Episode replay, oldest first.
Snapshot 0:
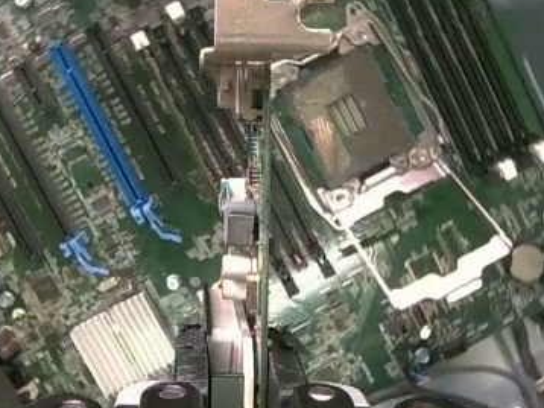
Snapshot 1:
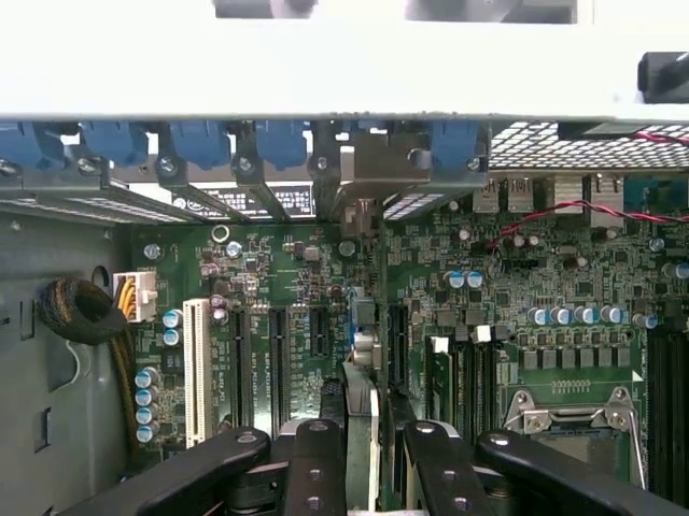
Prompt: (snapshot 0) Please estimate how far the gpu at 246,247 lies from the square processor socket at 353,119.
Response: I'd say 17.5 cm.

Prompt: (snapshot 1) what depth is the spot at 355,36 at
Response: It's 7.1 cm away.

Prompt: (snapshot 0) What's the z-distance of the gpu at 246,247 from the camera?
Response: 15.5 cm, roughly.

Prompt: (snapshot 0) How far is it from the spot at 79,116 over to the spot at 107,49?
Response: I get 3.7 cm.

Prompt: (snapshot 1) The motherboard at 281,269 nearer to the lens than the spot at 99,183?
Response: No

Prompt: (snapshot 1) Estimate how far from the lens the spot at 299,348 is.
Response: Maybe 22.0 cm.

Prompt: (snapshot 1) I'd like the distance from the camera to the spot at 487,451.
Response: Estimated at 9.8 cm.

